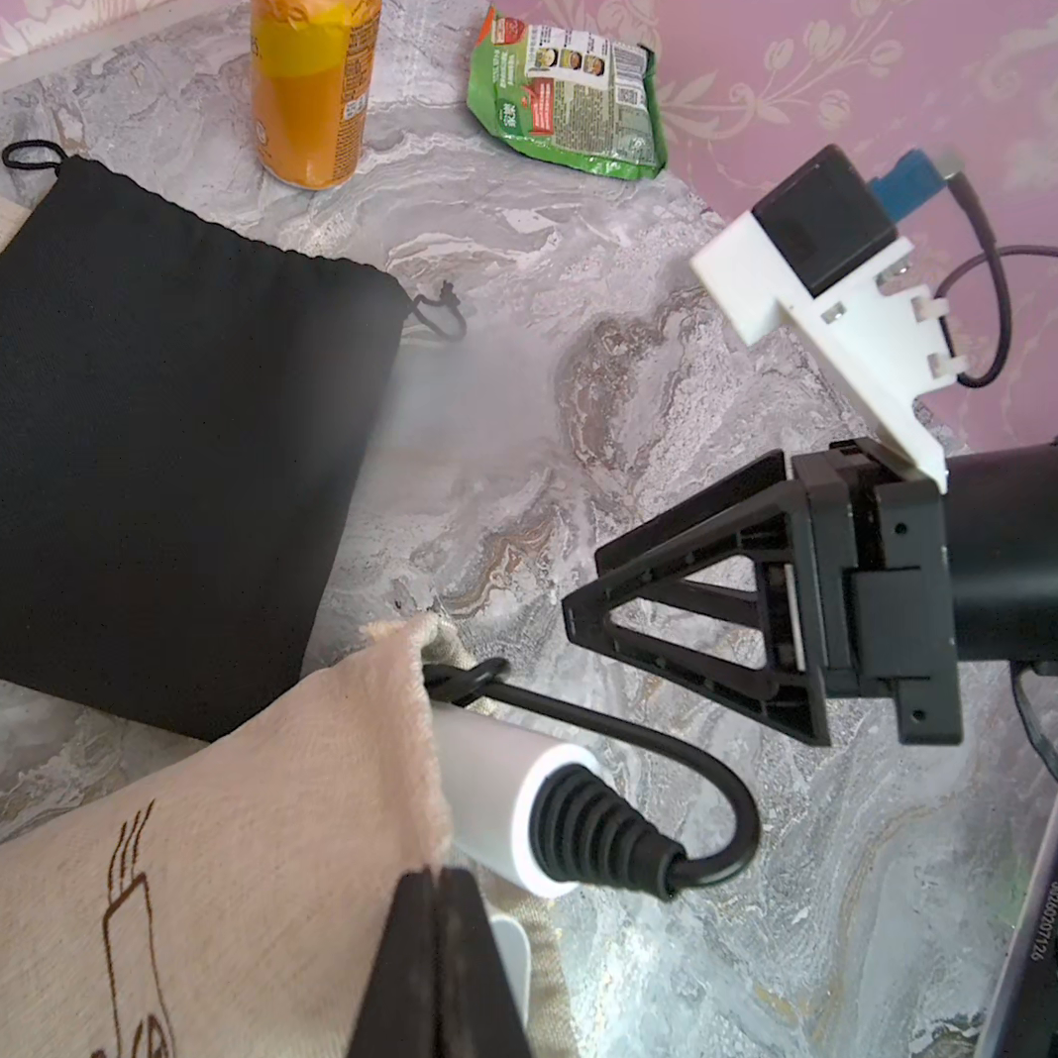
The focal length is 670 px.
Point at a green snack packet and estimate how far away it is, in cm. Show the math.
Pixel: (561, 90)
Edge pixels: (471, 73), (659, 120)
Size in pixels = √((659 − 471)² + (120 − 73)²) = 194 px
Real size ≈ 14.1 cm
Distance from the camera = focal length × real size ÷ size in pixels = 670 × 14.1 ÷ 194 = 48.7 cm
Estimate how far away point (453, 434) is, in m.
0.377
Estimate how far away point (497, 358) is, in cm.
40.3
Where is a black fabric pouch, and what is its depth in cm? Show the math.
Pixel: (79, 523)
Edge pixels: (7, 679), (159, 197)
Size in pixels = √((159 − 7)² + (679 − 197)²) = 505 px
Real size ≈ 24.3 cm
Distance from the camera = focal length × real size ÷ size in pixels = 670 × 24.3 ÷ 505 = 32.2 cm
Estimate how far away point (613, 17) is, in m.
0.542
